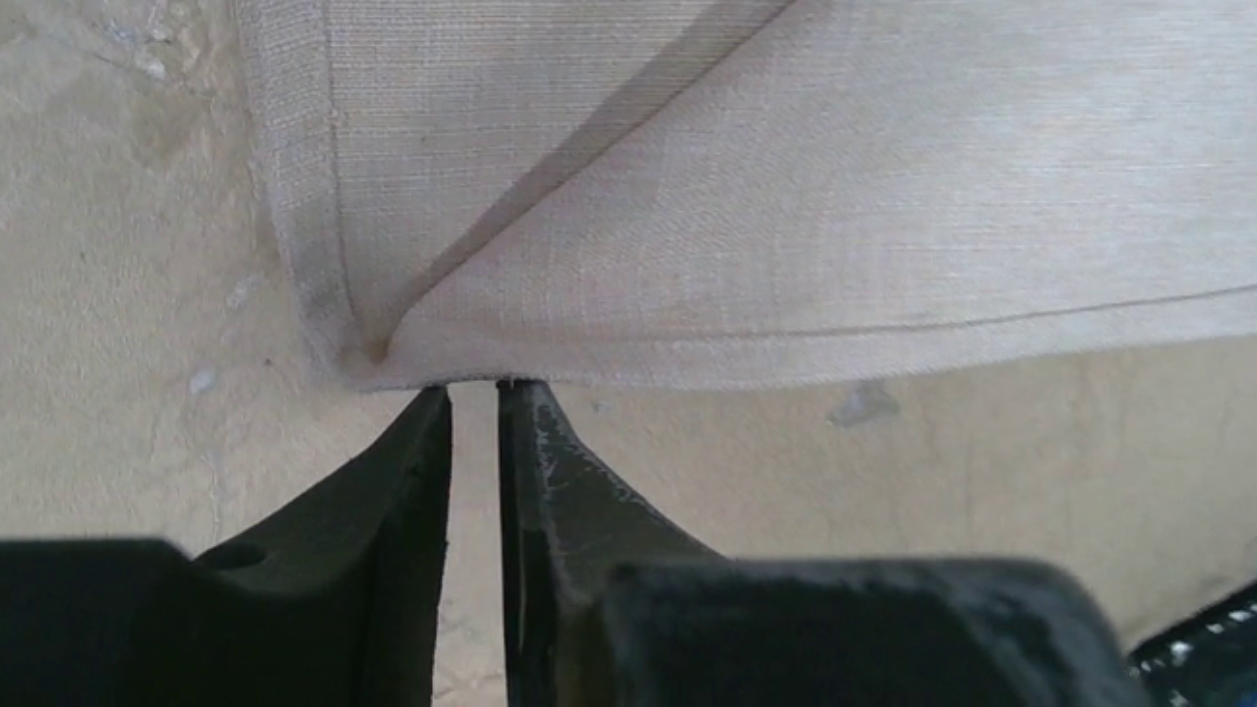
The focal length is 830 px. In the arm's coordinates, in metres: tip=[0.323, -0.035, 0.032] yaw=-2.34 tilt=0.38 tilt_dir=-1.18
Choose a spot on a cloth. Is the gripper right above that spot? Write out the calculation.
Cloth: pixel (800, 80)
Where the gripper would land: (480, 350)
Error right in the picture ≈ 0.057 m
Error up in the picture ≈ 0.050 m
Picture right, in the arm's axes = (cos(yaw), sin(yaw)) = (cos(-2.34), sin(-2.34)) = (-0.696, -0.718)
Picture up, in the arm's axes = (-sin(yaw), cos(yaw)) = (0.718, -0.696)
Move = error right × picture right + error up × picture up = 0.057 × (-0.696, -0.718) + 0.050 × (0.718, -0.696) = (-0.004, -0.076) m
New position = tip + move = (0.323, -0.035) + (-0.004, -0.076) = (0.319, -0.111) m
Length of the move = √((-0.004)² + (-0.076)²) = 0.076 m
Lined up (within 0.02 m)? 0.076 ≥ 0.02, so no
